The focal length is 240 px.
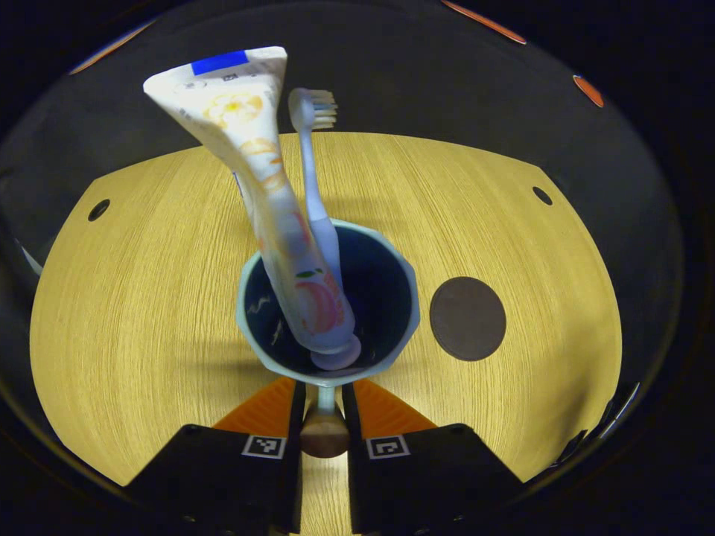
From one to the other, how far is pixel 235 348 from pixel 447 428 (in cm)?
18.9

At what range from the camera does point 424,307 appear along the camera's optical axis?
9.06 inches

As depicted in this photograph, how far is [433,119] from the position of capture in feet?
1.23

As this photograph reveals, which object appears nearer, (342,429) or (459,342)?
(342,429)

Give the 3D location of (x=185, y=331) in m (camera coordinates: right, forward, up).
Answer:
(-0.166, 0.182, -0.072)

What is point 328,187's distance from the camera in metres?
0.29

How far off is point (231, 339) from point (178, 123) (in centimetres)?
42.7

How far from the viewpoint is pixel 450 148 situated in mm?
413

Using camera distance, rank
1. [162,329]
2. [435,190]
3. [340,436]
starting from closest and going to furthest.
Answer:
[340,436]
[162,329]
[435,190]

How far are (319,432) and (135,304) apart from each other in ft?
0.85

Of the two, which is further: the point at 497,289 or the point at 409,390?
the point at 497,289

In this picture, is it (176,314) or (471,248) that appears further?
(471,248)

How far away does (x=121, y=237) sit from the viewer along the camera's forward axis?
21.6 cm

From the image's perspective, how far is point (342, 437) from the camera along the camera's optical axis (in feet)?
0.25

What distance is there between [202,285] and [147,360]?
0.377 ft

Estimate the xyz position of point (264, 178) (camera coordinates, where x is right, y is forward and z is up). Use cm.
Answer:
(-2.8, 6.7, 3.3)

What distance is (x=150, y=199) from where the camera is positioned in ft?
0.84

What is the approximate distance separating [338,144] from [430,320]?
1.125ft

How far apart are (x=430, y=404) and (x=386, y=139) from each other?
462mm

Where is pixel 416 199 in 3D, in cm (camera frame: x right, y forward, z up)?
(8.3, 30.8, 10.4)

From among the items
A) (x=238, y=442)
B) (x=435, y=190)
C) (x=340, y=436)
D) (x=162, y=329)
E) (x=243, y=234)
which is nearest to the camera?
(x=238, y=442)

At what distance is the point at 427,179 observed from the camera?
1.108 ft

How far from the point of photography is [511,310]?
245mm
